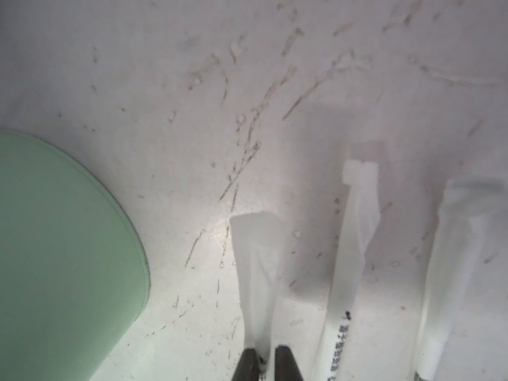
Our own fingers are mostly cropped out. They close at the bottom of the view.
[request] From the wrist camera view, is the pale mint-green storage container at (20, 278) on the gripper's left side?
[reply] yes
